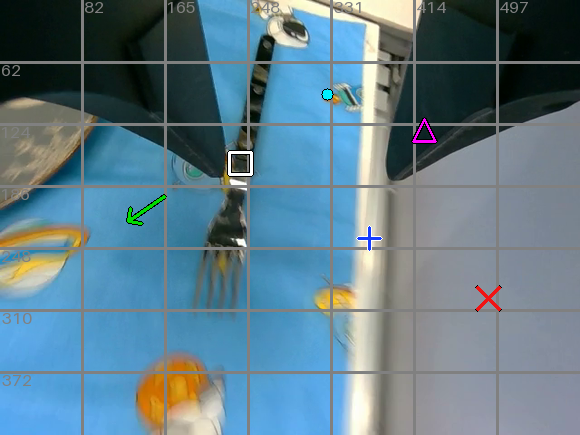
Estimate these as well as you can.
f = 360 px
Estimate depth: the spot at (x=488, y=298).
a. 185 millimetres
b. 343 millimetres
a

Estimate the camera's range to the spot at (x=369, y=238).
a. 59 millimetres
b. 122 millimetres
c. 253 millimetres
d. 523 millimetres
c

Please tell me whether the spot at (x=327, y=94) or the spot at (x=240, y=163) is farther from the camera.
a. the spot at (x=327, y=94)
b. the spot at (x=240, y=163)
a

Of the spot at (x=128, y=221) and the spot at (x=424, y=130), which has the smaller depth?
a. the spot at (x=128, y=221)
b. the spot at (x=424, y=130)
b

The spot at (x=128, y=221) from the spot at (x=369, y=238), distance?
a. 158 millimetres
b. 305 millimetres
a

